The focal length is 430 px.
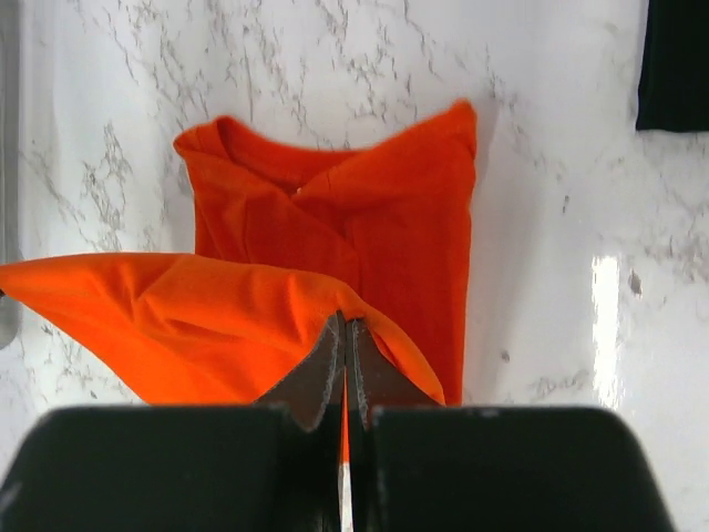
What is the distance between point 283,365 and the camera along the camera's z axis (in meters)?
0.199

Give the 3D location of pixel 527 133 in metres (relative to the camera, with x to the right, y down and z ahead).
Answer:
(0.096, -0.073, 0.235)

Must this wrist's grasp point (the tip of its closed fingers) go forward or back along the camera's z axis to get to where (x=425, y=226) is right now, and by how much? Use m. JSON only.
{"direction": "forward", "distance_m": 0.109}

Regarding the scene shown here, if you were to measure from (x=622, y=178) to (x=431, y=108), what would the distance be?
109 mm

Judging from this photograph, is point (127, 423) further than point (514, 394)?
No

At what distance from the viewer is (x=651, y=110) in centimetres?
19.2

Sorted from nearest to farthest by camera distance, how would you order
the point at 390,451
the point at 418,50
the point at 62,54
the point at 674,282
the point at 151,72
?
1. the point at 390,451
2. the point at 674,282
3. the point at 418,50
4. the point at 151,72
5. the point at 62,54

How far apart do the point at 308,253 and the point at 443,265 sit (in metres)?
0.090

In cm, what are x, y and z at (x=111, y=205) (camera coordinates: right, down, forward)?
(-21.7, -5.5, 38.7)

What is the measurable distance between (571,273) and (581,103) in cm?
9.0

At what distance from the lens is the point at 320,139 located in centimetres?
28.8

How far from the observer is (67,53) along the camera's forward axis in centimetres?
37.6

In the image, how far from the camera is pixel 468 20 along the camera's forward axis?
0.779 ft

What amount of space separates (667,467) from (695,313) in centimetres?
8.9

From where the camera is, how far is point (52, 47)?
38.2 cm

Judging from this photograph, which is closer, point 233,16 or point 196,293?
point 196,293

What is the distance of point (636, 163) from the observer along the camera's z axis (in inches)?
8.54

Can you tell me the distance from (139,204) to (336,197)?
0.200 metres

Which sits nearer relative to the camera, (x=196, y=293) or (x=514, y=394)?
(x=196, y=293)

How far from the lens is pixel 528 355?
257 millimetres

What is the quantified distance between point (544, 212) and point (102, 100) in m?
0.364

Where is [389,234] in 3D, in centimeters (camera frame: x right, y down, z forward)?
(2.3, -2.0, 26.6)

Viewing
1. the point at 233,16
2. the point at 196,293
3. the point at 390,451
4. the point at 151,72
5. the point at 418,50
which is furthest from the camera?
the point at 151,72

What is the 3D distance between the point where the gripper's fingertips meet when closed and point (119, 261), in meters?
0.119

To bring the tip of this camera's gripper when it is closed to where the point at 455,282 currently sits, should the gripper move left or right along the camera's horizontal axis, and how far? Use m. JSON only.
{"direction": "right", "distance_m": 0.063}

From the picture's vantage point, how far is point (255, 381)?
0.207m

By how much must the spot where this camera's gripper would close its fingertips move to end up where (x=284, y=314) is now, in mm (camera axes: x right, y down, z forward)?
(-25, -2, 23)
